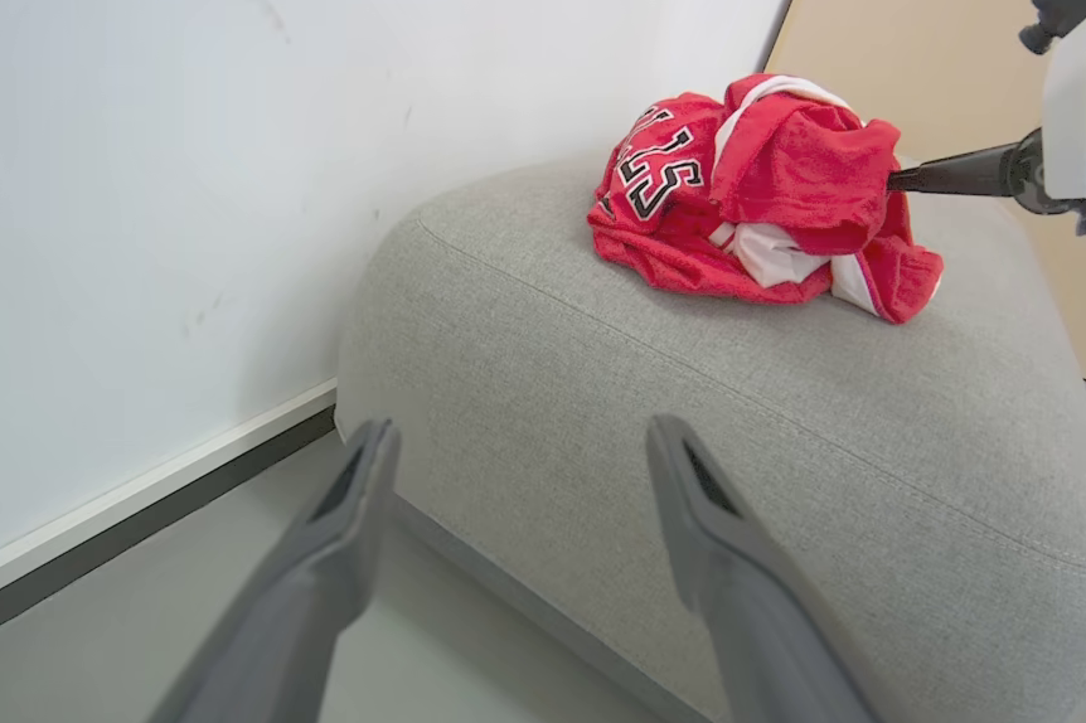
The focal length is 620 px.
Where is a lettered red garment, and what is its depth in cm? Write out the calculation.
Location: (795, 178)
Endpoints: (607, 166), (908, 210)
Size in pixels = sqrt((908 - 607)^2 + (210 - 166)^2) = 304 px
Real size ≈ 20.3 cm
Depth = focal length * real size / size in pixels = 620 * 20.3 / 304 = 41.4 cm
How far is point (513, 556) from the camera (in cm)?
47.8
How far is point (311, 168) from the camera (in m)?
0.527
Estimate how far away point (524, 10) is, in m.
0.654
